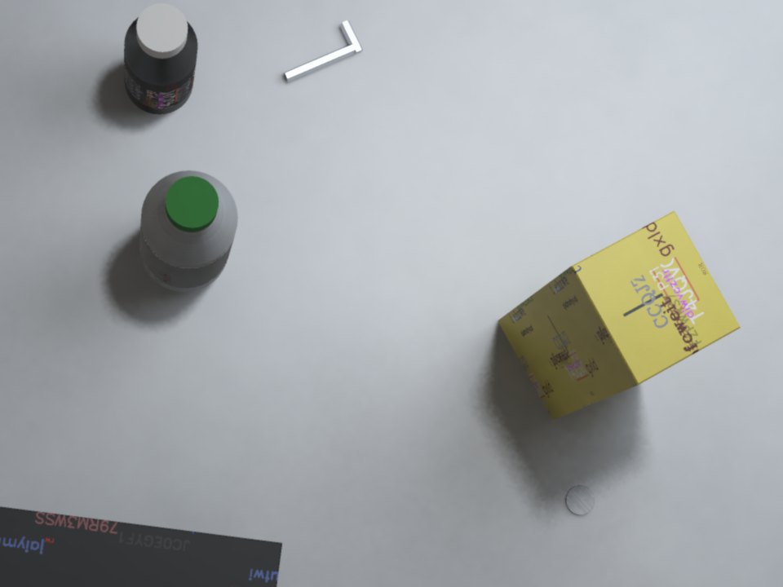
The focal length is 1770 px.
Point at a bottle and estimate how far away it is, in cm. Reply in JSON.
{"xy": [187, 230], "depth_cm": 100.7}
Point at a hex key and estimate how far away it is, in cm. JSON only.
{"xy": [329, 56], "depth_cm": 116.6}
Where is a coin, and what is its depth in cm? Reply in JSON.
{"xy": [580, 500], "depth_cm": 114.5}
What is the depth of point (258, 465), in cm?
112.1
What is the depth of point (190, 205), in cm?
100.2
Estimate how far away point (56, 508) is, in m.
1.098
